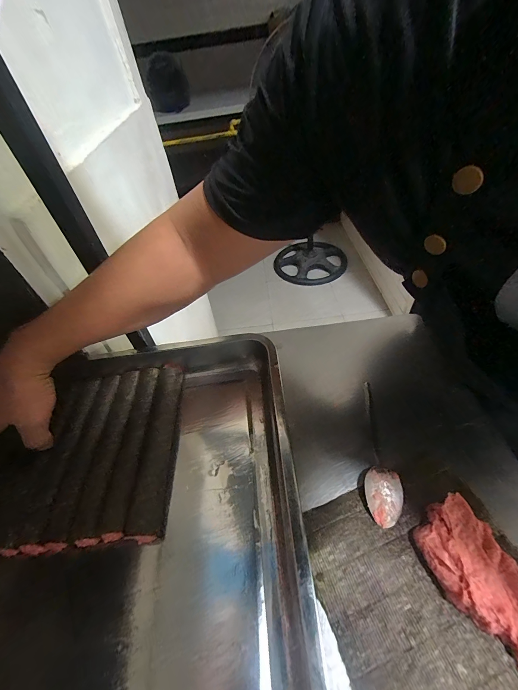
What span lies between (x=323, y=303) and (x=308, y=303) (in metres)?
0.092

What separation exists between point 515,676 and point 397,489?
137 millimetres

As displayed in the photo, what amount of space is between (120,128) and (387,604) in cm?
87.1

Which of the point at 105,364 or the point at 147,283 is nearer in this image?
the point at 147,283

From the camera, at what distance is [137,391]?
402 mm

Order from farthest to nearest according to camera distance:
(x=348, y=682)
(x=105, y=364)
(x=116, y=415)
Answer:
(x=105, y=364), (x=116, y=415), (x=348, y=682)

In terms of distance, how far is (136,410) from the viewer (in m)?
0.382

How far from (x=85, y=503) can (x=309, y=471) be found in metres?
0.246

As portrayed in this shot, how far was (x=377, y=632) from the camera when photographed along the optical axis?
0.243 metres

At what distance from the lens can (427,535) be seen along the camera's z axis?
26.9cm

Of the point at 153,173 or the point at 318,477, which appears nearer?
the point at 318,477

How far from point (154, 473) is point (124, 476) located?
0.032 meters

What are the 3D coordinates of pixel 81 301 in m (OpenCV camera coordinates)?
(-0.194, -0.047, 0.320)

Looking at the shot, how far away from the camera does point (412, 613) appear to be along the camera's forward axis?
24.8 cm

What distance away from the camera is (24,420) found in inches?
12.45

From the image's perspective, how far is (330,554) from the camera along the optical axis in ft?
0.901

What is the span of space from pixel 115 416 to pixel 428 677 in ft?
1.275

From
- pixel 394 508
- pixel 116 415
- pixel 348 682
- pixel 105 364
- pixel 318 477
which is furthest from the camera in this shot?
pixel 105 364

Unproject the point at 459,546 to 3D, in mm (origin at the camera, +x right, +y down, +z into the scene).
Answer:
(176, 178, 257)

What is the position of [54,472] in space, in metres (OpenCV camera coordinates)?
(-0.236, 0.148, 0.338)

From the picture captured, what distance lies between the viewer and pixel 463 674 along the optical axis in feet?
0.729

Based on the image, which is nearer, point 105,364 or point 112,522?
point 112,522

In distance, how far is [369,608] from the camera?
9.95 inches
